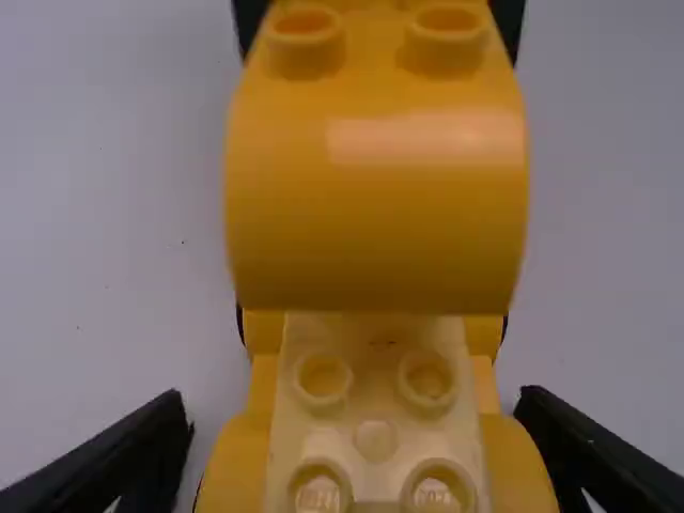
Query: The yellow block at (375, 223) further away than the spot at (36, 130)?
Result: No
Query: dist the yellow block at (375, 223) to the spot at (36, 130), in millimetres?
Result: 192 mm
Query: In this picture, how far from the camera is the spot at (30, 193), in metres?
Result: 0.151 m
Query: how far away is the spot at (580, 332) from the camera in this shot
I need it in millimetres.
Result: 113 mm
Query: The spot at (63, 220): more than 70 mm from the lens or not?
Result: Yes
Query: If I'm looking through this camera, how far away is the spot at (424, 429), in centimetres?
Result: 6.4 cm
